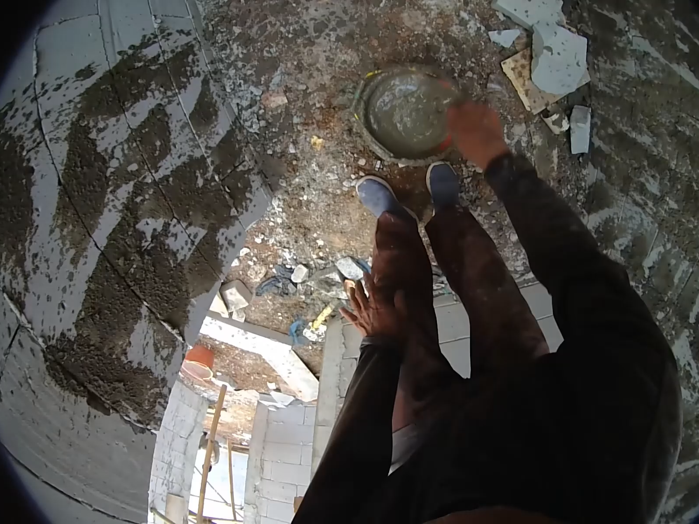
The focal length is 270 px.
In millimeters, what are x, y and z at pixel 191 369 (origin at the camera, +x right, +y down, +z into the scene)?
(-1152, 755, 1573)

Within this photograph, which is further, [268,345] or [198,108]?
[268,345]

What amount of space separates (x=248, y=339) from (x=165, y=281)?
1.07 m

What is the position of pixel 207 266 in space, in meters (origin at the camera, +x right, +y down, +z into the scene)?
(-0.339, 0.010, 0.577)

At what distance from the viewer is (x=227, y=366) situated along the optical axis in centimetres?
180.0

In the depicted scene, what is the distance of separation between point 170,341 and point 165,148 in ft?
1.37

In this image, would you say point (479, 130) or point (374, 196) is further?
point (374, 196)

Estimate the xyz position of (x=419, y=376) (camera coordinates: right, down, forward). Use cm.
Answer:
(13.7, 22.8, 48.6)

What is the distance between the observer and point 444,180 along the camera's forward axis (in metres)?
0.84

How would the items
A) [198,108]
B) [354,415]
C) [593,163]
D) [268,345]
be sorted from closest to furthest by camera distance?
1. [354,415]
2. [198,108]
3. [593,163]
4. [268,345]

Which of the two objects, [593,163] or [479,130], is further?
[593,163]

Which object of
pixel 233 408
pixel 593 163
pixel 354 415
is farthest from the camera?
pixel 233 408

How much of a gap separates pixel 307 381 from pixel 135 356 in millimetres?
1537

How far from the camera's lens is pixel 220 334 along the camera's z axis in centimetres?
141.9

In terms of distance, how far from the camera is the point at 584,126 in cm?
50.7

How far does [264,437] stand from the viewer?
1976 millimetres

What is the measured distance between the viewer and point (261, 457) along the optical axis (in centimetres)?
179.6

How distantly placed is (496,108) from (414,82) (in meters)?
0.34

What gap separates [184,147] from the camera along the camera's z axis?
534 mm

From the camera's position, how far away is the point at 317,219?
1048 millimetres

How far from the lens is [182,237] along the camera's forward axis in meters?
0.51

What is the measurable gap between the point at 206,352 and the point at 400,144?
176.6cm

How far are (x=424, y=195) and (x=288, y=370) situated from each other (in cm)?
139.1
